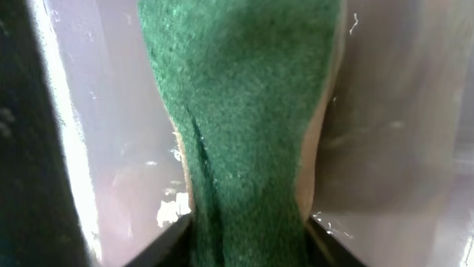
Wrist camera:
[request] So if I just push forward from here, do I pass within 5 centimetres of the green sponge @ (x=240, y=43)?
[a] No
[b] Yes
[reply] [a]
